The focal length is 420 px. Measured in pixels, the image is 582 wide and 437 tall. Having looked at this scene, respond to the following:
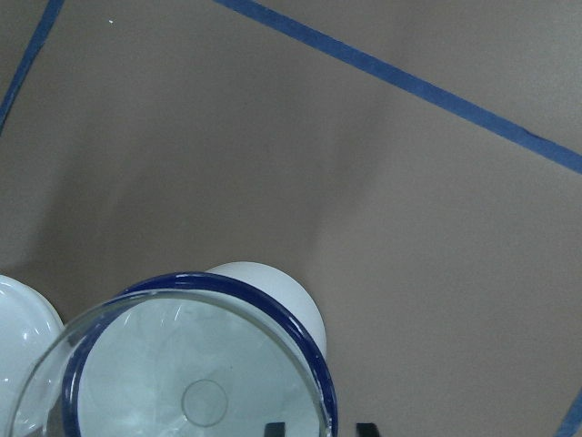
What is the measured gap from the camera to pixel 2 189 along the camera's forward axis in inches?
10.98

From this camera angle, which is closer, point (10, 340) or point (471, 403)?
point (471, 403)

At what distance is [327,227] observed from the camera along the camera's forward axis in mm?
256

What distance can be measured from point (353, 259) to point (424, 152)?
2.98 inches

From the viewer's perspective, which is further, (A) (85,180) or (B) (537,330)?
(A) (85,180)

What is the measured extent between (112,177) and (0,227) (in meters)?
0.085

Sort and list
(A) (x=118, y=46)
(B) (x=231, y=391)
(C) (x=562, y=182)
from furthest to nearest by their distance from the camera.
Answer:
1. (A) (x=118, y=46)
2. (C) (x=562, y=182)
3. (B) (x=231, y=391)

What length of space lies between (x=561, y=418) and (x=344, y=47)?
0.826 feet

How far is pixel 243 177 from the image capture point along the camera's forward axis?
261 mm

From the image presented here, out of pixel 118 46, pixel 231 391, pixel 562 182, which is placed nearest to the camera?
pixel 231 391

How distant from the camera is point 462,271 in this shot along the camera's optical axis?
9.76 inches

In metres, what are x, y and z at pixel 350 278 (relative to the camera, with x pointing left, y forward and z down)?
(-0.036, 0.255, 0.035)

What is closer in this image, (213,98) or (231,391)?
(231,391)

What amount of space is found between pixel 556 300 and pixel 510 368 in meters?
0.047

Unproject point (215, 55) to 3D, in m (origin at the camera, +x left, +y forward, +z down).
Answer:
(0.046, 0.261, -0.102)

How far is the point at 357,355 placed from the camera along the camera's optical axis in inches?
10.06

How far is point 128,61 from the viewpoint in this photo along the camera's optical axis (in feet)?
0.878

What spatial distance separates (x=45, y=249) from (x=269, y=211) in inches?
5.95

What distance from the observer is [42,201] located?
10.87 inches

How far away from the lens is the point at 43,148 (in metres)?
0.275

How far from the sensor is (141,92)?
26.7cm

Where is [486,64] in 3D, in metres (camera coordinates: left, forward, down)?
(-0.113, 0.244, -0.090)

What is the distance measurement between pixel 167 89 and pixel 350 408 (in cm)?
22.7
